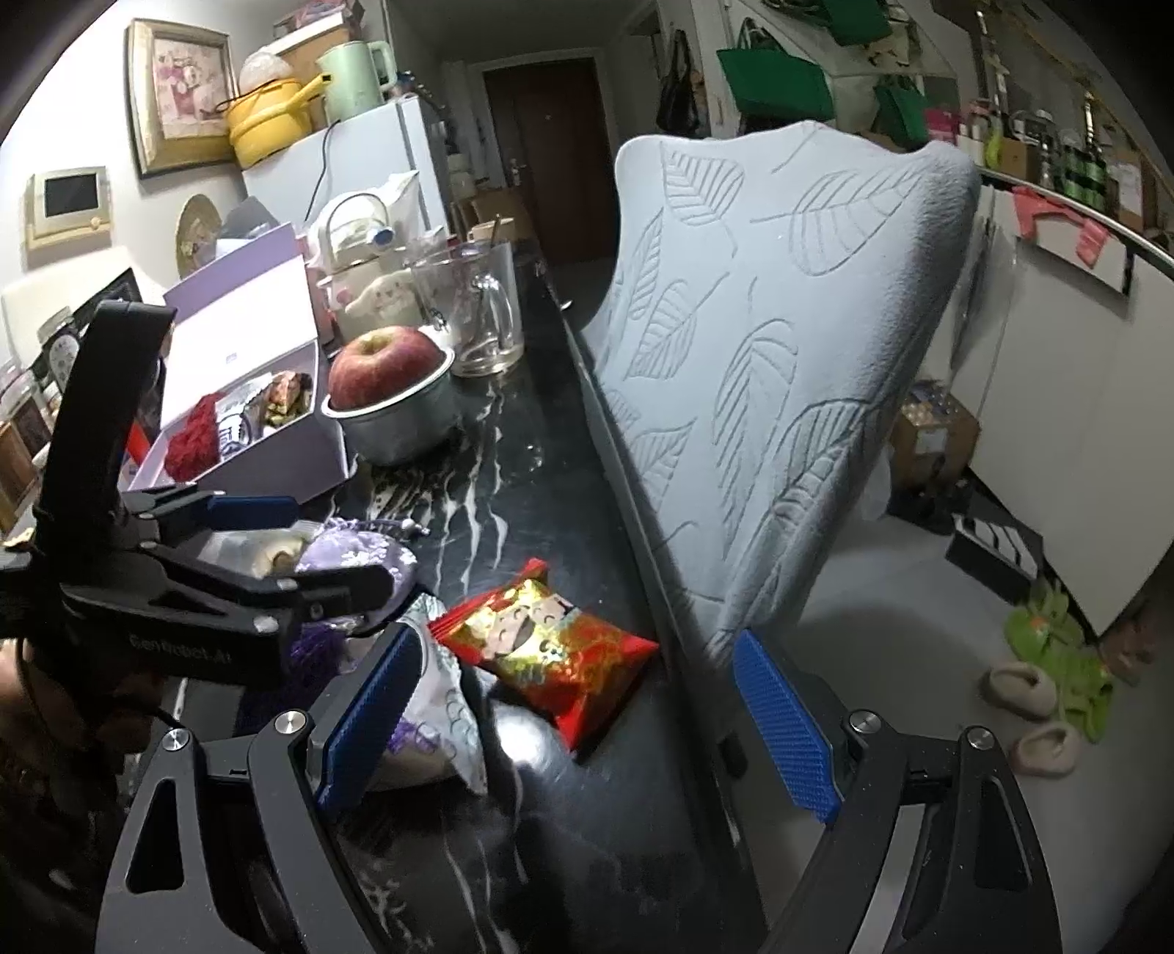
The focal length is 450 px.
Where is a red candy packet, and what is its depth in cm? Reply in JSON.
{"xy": [572, 664], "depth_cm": 14.2}
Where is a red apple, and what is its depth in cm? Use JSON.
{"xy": [381, 362], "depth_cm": 24.3}
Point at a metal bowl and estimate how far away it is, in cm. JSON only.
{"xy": [405, 425], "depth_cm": 26.1}
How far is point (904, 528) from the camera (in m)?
1.053
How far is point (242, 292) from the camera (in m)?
0.444
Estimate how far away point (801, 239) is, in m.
0.243
